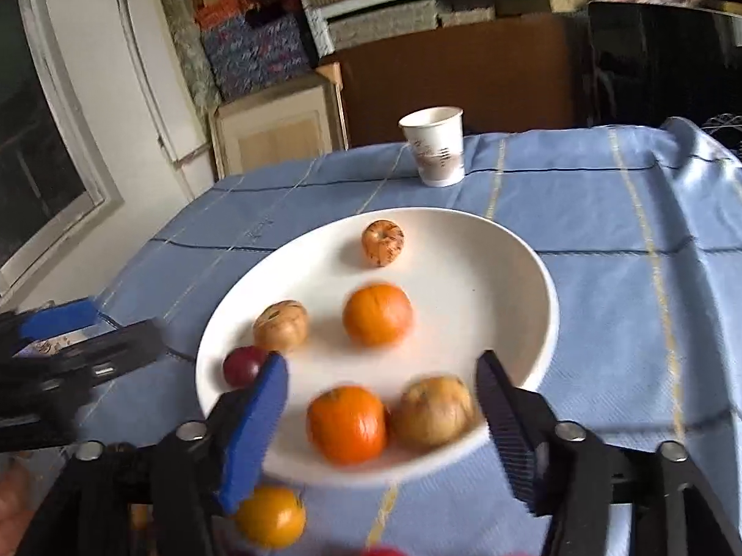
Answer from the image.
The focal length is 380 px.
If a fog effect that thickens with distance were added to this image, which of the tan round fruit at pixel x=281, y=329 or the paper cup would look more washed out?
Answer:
the paper cup
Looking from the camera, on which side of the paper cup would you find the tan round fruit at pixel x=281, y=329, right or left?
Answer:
left
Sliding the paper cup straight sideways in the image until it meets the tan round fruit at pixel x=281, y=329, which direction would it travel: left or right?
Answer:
left
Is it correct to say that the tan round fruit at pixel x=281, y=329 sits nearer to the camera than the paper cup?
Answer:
yes
